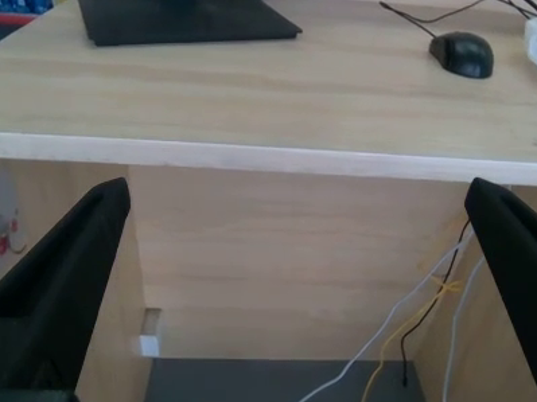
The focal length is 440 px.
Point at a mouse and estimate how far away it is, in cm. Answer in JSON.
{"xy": [462, 51], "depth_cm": 42.4}
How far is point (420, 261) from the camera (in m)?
0.964
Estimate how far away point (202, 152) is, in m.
0.308
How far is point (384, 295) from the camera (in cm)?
102.8
